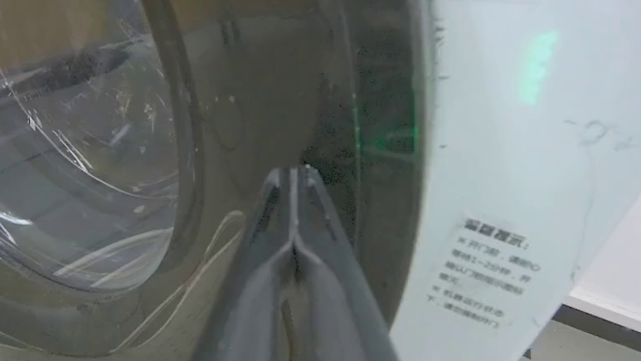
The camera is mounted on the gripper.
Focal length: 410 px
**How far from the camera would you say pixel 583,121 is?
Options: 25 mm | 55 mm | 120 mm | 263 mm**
120 mm

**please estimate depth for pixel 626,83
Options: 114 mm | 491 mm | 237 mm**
114 mm

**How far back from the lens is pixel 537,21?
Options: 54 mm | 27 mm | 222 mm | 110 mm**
110 mm

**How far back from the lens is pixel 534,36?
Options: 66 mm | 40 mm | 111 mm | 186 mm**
111 mm

